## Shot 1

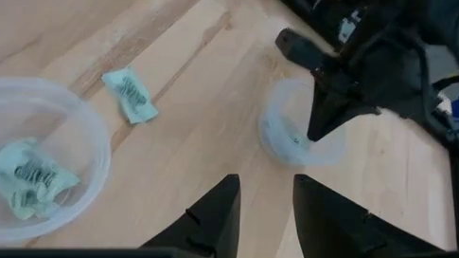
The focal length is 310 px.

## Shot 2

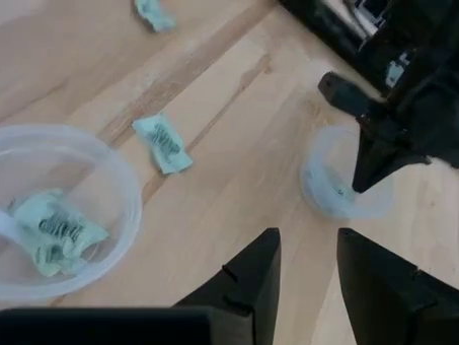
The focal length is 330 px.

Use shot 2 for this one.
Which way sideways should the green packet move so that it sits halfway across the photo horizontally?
Right

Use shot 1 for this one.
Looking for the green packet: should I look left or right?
Left

